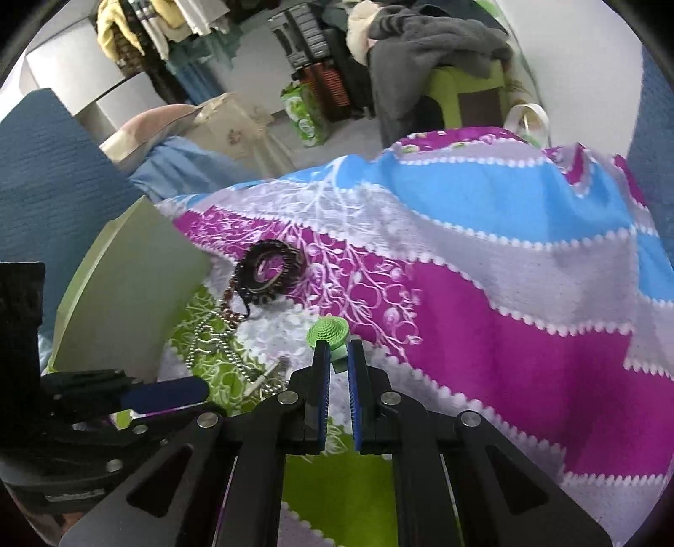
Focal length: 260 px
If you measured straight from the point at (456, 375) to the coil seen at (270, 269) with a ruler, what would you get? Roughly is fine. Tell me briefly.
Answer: Straight line: 16 centimeters.
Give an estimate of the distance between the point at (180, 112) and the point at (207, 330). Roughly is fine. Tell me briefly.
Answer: 57 centimeters
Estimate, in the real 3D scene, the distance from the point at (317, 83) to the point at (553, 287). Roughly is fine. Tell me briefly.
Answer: roughly 160 centimeters
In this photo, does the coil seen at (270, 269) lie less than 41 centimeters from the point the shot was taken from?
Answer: Yes.
